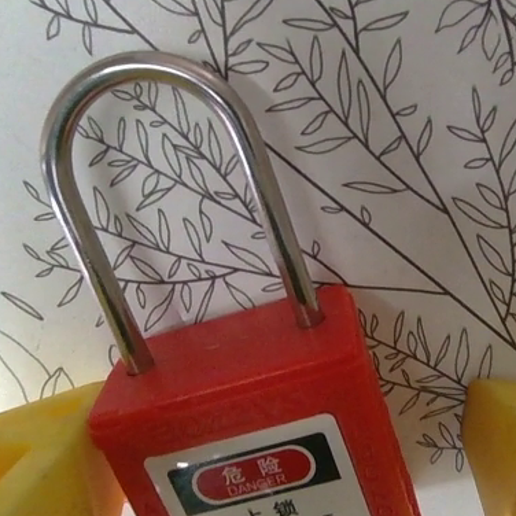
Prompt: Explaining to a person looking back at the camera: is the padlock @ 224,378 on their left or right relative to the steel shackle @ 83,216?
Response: Left.

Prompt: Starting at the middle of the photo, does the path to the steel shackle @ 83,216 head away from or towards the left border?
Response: Towards.

